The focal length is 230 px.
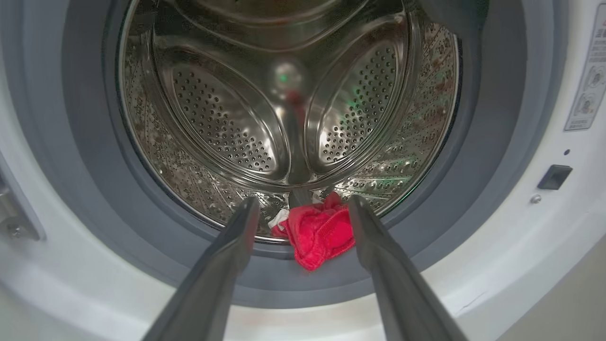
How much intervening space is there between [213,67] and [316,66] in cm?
19.9

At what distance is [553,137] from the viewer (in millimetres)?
161

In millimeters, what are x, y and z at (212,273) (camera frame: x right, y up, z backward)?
(-28, -27, -68)

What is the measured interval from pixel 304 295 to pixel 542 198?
9.17 inches

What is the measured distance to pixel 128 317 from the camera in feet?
0.692

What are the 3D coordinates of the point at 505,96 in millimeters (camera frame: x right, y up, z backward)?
(139, 59, -154)

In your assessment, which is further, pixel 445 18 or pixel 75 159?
pixel 445 18

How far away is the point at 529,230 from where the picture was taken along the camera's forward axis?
0.210m

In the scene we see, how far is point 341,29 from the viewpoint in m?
0.395

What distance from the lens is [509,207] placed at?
19.4cm

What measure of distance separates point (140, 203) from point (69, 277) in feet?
0.273

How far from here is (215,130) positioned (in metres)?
0.509

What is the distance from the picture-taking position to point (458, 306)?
9.63 inches

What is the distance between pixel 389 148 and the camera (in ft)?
1.592

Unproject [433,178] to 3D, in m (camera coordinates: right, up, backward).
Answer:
(0.129, 0.004, -0.230)

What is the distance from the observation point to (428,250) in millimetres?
212

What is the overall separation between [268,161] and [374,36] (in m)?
0.333

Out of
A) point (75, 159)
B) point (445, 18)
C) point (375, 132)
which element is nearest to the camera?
point (75, 159)

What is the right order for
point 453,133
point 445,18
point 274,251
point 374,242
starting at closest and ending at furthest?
point 374,242 → point 445,18 → point 453,133 → point 274,251

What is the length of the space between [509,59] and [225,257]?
0.200m

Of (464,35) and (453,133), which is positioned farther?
(453,133)

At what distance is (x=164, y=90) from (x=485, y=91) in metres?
0.513

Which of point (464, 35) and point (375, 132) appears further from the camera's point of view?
point (375, 132)
